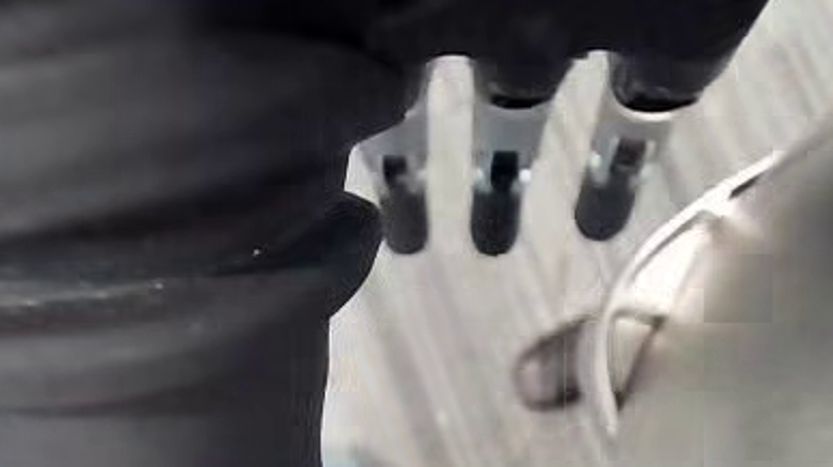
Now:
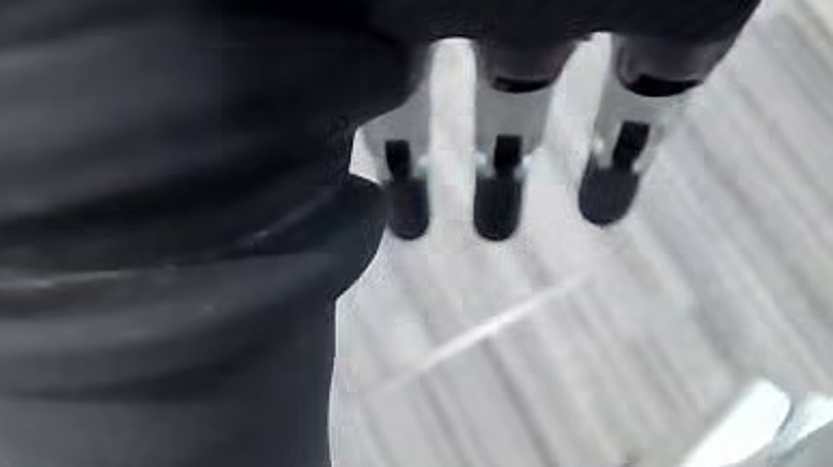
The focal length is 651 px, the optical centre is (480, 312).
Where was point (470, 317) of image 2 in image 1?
hidden
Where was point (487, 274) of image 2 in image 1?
out of view
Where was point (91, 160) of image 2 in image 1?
on the gripper
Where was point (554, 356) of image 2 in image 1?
hidden
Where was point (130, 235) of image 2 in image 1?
on the gripper
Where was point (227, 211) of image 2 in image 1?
on the gripper
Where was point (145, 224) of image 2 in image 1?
on the gripper
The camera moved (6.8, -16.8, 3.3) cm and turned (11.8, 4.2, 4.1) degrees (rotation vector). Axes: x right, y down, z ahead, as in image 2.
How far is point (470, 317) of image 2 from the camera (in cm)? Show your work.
In image 1: hidden, so can't triangulate
Estimated depth ≈ 65.4 cm
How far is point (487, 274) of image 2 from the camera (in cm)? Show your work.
In image 1: out of view, so can't triangulate
Estimated depth ≈ 66.9 cm
